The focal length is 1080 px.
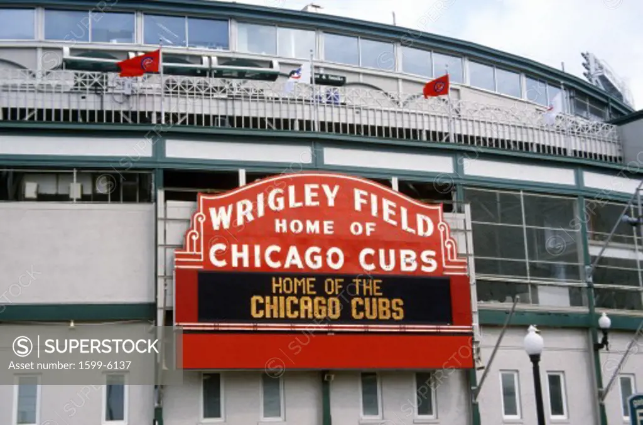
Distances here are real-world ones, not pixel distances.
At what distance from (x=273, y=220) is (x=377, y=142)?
13.2 ft

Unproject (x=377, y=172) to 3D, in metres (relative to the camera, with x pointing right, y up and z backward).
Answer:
(1.50, 1.09, -29.33)

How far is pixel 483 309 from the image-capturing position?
29.2m

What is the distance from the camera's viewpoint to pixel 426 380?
28.3 metres

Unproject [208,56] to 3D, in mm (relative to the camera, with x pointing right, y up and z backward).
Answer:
(-3776, 5188, -36094)

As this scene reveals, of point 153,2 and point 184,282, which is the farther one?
point 153,2

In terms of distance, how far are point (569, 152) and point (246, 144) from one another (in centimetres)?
1108

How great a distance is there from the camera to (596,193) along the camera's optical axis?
32531 mm

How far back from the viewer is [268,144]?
28.4m

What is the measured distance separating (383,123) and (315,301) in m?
6.61

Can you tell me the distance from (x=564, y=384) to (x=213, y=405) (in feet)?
32.8

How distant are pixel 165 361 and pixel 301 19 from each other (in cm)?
1619

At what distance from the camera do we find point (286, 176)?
2770 centimetres

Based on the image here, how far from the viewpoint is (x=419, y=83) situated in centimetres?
3962

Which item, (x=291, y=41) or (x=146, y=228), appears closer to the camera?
(x=146, y=228)

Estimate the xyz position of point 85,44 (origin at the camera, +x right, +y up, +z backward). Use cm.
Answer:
(-769, 547, -3534)

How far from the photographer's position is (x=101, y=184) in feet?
91.0

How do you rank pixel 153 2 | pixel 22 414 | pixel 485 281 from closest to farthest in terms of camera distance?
pixel 22 414 → pixel 485 281 → pixel 153 2

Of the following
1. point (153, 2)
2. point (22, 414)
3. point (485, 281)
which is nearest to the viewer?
point (22, 414)

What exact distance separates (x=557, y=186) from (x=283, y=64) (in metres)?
10.9

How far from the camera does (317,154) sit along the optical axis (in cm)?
2878

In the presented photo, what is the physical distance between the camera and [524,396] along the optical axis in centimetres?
2922
